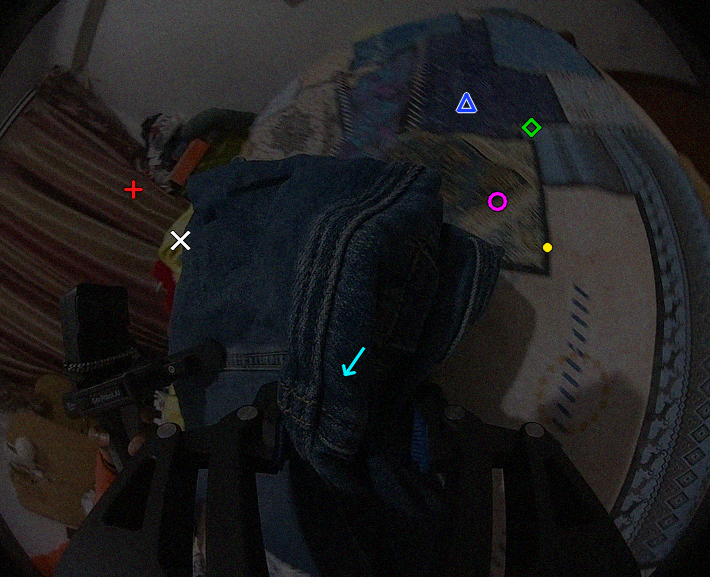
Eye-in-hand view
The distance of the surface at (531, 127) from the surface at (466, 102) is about 0.093 m.
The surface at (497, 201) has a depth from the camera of 0.175 m.
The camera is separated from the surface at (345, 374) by 0.070 m.
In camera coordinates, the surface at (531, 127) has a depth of 0.204 m.
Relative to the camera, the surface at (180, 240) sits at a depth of 0.507 m.
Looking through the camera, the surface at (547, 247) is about 0.145 m away.
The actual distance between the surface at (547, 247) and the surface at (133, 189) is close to 2.070 m.
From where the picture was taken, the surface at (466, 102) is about 0.255 m away.
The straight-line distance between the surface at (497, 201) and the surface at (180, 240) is 0.580 m.
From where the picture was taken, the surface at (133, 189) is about 1.325 m away.
